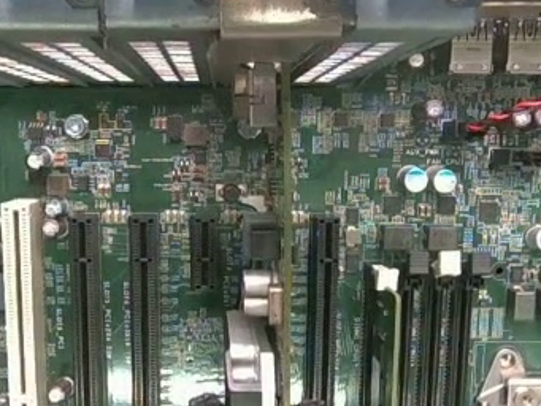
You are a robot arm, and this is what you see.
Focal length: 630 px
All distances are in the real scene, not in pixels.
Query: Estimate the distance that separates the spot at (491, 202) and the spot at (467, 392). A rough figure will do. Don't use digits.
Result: seven centimetres
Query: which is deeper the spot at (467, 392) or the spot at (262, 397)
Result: the spot at (467, 392)
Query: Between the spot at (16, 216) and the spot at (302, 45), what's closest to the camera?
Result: the spot at (302, 45)
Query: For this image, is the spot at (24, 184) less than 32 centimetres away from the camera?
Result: yes
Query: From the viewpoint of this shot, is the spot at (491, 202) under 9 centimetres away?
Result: no
